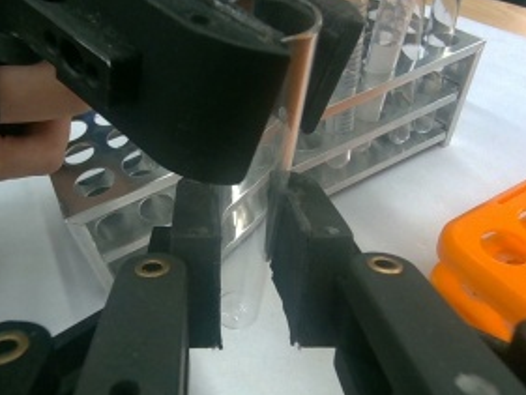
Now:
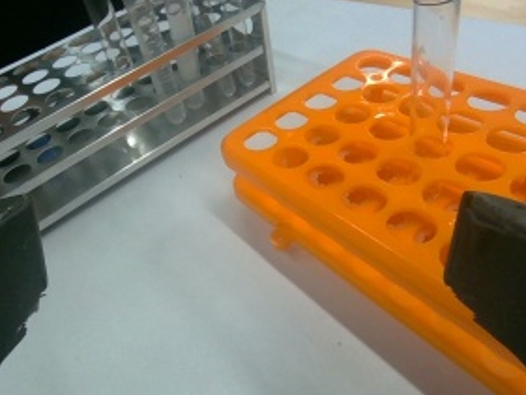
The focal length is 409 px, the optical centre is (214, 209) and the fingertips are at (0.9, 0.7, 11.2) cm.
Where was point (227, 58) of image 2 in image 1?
[413, 104]
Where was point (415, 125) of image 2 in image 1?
out of view
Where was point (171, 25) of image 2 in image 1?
[371, 58]
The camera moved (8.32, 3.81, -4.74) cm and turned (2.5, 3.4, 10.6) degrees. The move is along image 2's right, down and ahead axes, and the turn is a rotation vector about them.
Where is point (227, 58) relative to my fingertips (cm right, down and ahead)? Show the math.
Same point in image 1: (413, 104)
Lens distortion: small
Corrected for the turn = (413, 104) rotated by (-2.5, -3.4, -10.6) degrees = (362, 94)
Disparity in x = 362 - 227 = 135 px
Pixels from centre = 362 - 214 = 148 px
Depth = (focal length · move right - pixels from centre · move ahead) / disparity = (409 · 8.32 - 148 · (-4.74)) / 135 = (3402.88 - (-701.52)) / 135 = 4104.4 / 135 = 30.4 cm
Right of the camera = (x - centre x) · depth / focal length = (227 - 214) · 30.4 / 409 = 1.0 cm
Down from the camera = (y - centre y) · depth / focal length = (58 - 209) · 30.4 / 409 = -11.2 cm
Offset = (right, down, depth) - fingertips = (1.0, -11.2, 30.4) - (0.9, 0.7, 11.2) = (0.1, -11.9, 19.2) cm
Would the fingertips close on that exact spot? no
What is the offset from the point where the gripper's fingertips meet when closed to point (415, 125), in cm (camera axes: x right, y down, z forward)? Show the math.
Same point in image 1: out of view, so can't triangulate
Depth ≈ 18.3 cm
Right of the camera = (x - centre x) · depth / focal length = (415 - 214) · 18.3 / 409 = 9.0 cm
Down from the camera = (y - centre y) · depth / focal length = (125 - 209) · 18.3 / 409 = -3.8 cm
Offset = (right, down, depth) - fingertips = (9.0, -3.8, 18.3) - (0.9, 0.7, 11.2) = (8.1, -4.5, 7.1) cm
Would the fingertips close on that exact spot? no
